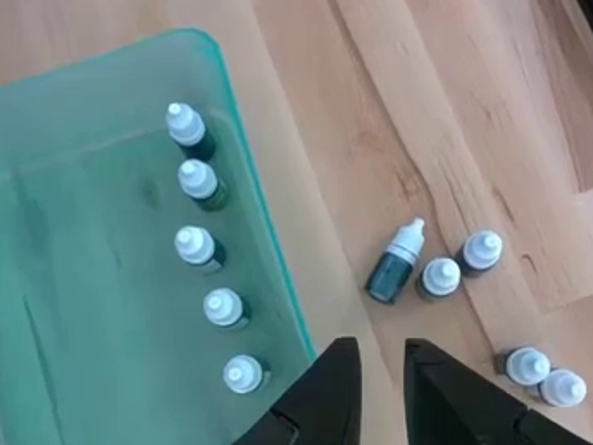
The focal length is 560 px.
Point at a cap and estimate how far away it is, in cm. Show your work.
Location: (181, 118)
Opposite edges: (167, 108), (199, 139)
Span in the image = √((199 − 167)² + (139 − 108)²) = 45 px
Actual span ≈ 2.2 cm
Depth = focal length × actual span ÷ span in the image = 560 × 2.2 ÷ 45 = 27.4 cm
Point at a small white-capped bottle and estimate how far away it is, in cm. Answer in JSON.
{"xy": [200, 250], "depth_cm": 27.4}
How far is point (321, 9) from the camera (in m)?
0.337
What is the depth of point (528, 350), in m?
0.265
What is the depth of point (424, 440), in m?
0.092
